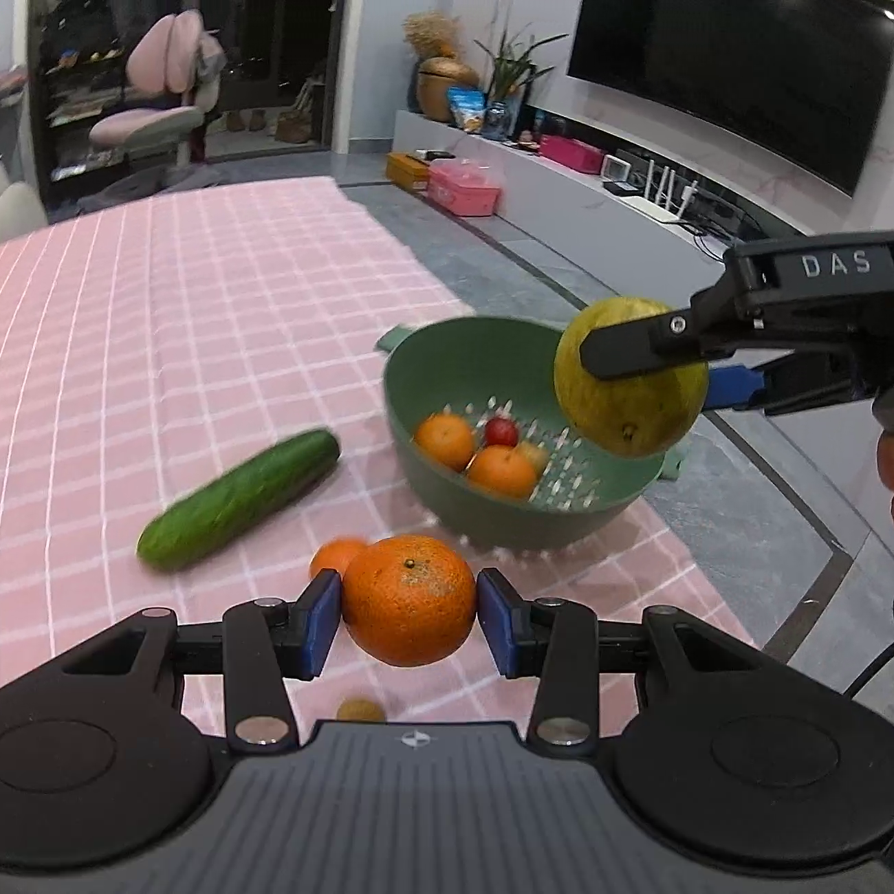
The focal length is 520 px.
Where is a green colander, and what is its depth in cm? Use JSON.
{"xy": [452, 364], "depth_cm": 40.5}
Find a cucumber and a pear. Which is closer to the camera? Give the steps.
Cucumber: pixel (240, 509), depth ≈ 30.8 cm
Pear: pixel (631, 406), depth ≈ 16.7 cm
Compare the depths: 16.7 < 30.8
Answer: pear
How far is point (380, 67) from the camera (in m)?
2.284
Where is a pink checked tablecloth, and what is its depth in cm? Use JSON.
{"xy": [136, 330], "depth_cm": 47.4}
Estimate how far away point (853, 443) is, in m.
1.004
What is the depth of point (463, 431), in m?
0.367
